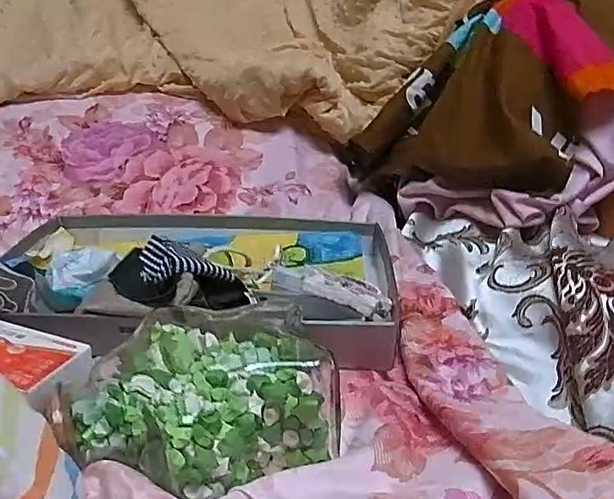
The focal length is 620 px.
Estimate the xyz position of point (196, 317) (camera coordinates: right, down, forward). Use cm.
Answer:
(-7.2, 4.4, 40.1)

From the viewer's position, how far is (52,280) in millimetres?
479

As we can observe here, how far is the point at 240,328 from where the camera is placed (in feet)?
1.308

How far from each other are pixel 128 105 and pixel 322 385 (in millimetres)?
639

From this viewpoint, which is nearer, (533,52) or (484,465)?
(484,465)

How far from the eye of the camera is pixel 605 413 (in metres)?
0.362

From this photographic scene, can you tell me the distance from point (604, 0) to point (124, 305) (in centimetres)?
61.9

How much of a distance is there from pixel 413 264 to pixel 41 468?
412 mm

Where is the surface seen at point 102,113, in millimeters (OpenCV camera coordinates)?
(-274, -200, 839)

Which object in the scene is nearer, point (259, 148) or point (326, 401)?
point (326, 401)

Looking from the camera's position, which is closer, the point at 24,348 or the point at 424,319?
the point at 24,348

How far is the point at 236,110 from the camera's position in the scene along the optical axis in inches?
33.08

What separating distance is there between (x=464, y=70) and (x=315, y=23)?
0.387 m

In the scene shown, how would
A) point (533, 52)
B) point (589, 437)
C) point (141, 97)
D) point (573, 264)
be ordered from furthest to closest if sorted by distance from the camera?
point (141, 97) > point (533, 52) > point (573, 264) > point (589, 437)

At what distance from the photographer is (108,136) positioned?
0.810 meters

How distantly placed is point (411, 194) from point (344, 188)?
13.0 cm

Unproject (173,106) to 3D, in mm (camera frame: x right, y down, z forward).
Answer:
(-180, -207, 865)

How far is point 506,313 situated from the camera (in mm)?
506

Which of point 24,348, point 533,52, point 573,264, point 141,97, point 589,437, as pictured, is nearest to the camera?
point 589,437

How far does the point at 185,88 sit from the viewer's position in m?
0.883

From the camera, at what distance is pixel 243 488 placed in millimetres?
310

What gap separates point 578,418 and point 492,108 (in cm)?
37.0

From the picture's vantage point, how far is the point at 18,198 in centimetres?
71.6
